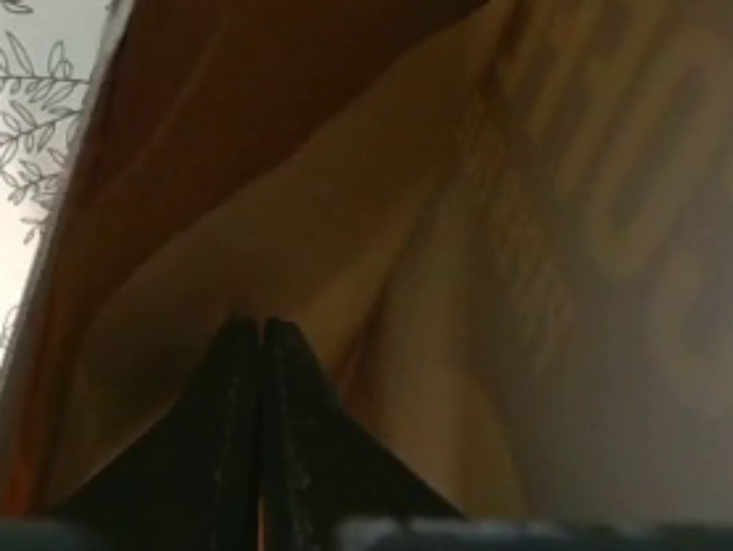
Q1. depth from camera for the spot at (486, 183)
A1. About 0.162 metres from the camera.

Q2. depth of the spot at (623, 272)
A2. 0.118 metres, roughly.

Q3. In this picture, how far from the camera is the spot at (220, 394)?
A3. I'd say 0.111 metres.

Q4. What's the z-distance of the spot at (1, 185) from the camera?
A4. The depth is 0.192 metres.

